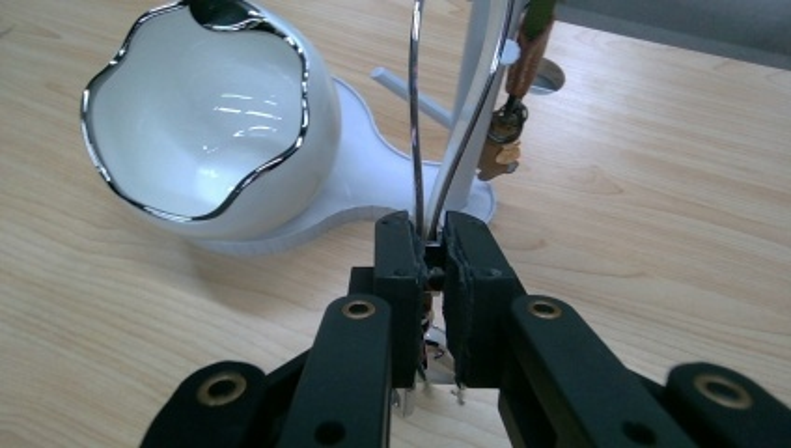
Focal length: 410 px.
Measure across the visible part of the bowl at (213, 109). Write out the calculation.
Actual span ≈ 13.6 cm
Edges: (121, 47), (314, 194)
Span in pixels = √((314 − 121)² + (194 − 47)²) = 243 px
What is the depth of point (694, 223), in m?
0.277
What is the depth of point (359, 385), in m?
0.055
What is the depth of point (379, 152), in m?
0.291
